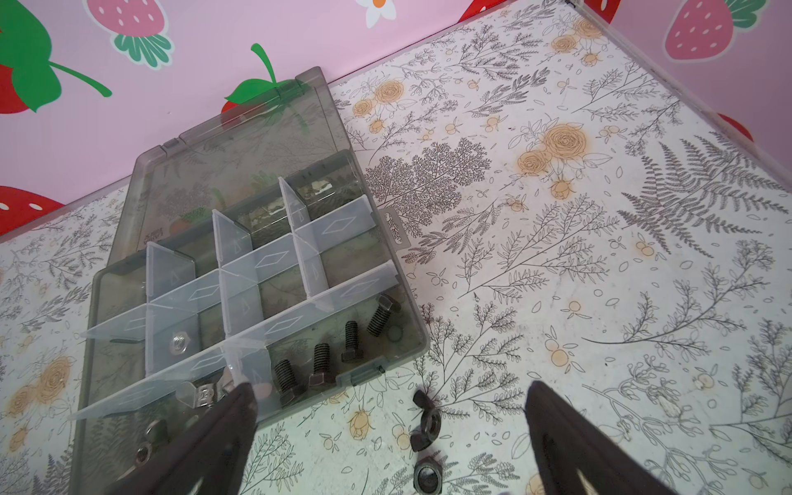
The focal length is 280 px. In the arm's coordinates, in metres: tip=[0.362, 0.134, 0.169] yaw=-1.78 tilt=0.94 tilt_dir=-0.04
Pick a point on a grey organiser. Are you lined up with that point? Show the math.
Grey organiser: pixel (254, 255)
Where the gripper would land if lowered straight down: (430, 391)
Offset right in the picture ≈ -0.148 m
Offset up in the picture ≈ 0.105 m
Picture right, in the arm's axes = (cos(yaw), sin(yaw)) = (cos(-1.78), sin(-1.78)) = (-0.208, -0.978)
Picture up, in the arm's axes = (-sin(yaw), cos(yaw)) = (0.978, -0.208)
Move = offset right * picture right + offset up * picture up = -0.148 * (-0.208, -0.978) + 0.105 * (0.978, -0.208) = (0.133, 0.123) m
New position = tip + move = (0.362, 0.134) + (0.133, 0.123) = (0.495, 0.257) m
Length of the move = sqrt(0.133^2 + 0.123^2) = 0.181 m
Lined up (within 0.02 m)? 0.181 >= 0.02, so no
